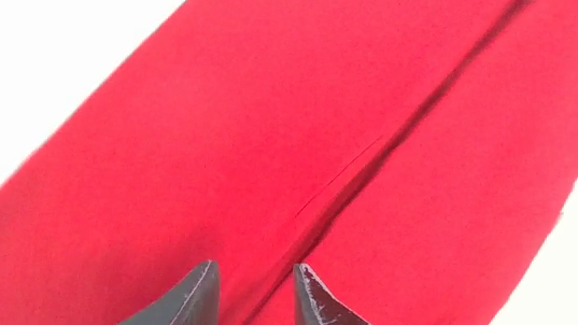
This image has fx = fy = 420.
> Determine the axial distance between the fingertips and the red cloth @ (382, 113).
Roughly 10.3 centimeters.
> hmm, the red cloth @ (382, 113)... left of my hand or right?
Right!
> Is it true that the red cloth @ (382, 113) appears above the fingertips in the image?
Yes.
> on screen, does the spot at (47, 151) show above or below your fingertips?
Above.
